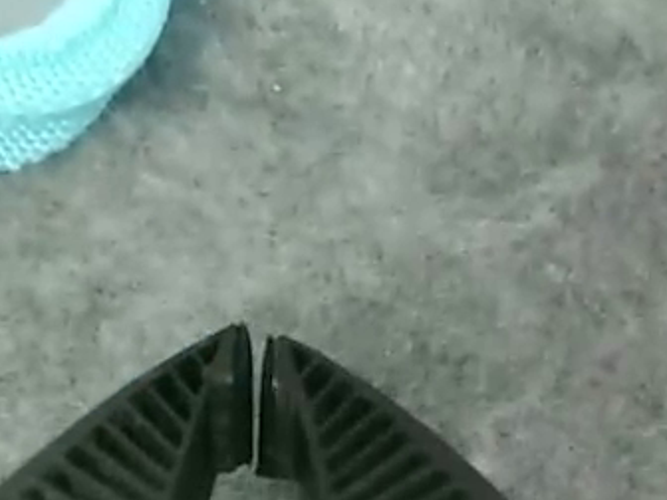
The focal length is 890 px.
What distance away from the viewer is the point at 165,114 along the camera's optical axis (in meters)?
0.14

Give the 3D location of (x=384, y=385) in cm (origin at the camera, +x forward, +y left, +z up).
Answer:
(13.9, -0.8, -2.1)

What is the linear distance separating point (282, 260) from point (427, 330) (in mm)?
25

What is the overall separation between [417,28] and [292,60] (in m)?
0.02

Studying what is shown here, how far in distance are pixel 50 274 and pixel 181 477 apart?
4.6 cm

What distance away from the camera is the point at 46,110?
0.376ft

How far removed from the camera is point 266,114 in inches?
5.43

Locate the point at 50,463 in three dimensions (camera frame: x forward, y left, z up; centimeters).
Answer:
(9.9, 3.1, -2.3)

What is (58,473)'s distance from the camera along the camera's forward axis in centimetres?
9.9

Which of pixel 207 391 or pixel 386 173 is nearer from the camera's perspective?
pixel 207 391

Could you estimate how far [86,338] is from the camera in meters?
0.13

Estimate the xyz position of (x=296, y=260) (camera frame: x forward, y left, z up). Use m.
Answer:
(0.138, 0.006, -0.002)

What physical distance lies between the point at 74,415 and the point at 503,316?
0.07 meters

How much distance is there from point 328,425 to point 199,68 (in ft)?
0.20

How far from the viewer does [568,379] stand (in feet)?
0.47

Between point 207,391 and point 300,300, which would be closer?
point 207,391

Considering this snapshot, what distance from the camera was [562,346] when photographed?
0.14 meters

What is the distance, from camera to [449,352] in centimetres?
14.0

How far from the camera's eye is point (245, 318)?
0.14m

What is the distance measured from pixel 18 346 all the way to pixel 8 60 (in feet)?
0.14

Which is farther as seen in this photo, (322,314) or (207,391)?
(322,314)
